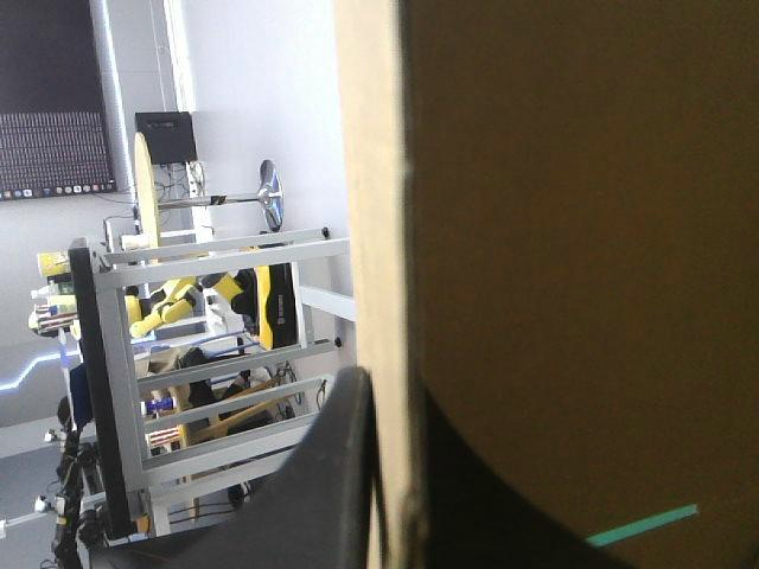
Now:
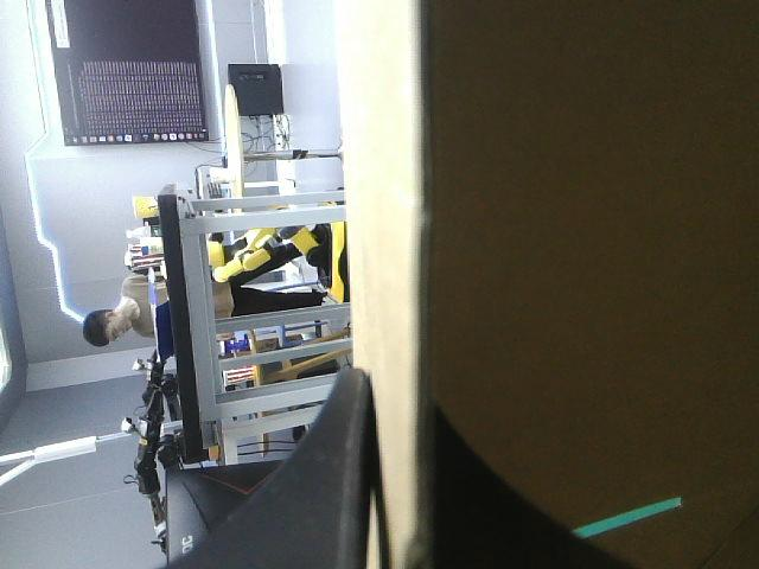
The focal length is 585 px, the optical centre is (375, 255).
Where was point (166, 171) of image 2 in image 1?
[72, 225]
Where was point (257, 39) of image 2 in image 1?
[165, 87]
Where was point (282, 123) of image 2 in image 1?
[196, 170]
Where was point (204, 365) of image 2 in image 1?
[127, 429]
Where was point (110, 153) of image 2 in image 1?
[8, 210]
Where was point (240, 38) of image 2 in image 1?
[146, 87]
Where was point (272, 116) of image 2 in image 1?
[184, 164]
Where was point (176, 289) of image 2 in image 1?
[92, 349]
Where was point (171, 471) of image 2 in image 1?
[94, 550]
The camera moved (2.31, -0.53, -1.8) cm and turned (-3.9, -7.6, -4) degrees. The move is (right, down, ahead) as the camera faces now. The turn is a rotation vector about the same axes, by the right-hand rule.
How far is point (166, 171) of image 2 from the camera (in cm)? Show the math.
Match in image 1: (72, 225)
Lens distortion: small
With the camera's turn undone = (72, 225) rotated by (3.9, 7.6, 4) degrees = (167, 170)
Disparity in x = 167 - 166 = 1 px, too small to triangulate
Depth by eye ≈ 626.8 cm
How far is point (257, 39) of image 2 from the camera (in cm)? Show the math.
Match in image 1: (165, 87)
Lens distortion: small
With the camera's turn undone = (165, 87) rotated by (3.9, 7.6, 4) degrees = (259, 38)
Disparity in x = 259 - 257 = 2 px, too small to triangulate
Depth by eye ≈ 593.0 cm
